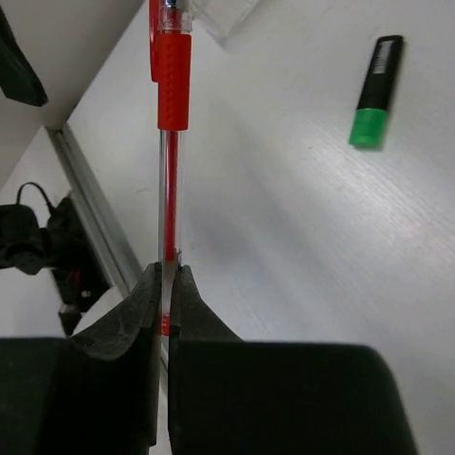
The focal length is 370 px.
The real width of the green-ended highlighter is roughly 2.5 cm.
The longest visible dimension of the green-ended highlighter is 10.5 cm.
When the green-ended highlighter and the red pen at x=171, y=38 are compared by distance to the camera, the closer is the red pen.
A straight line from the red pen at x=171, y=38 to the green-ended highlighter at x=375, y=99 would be 29.1 cm long.
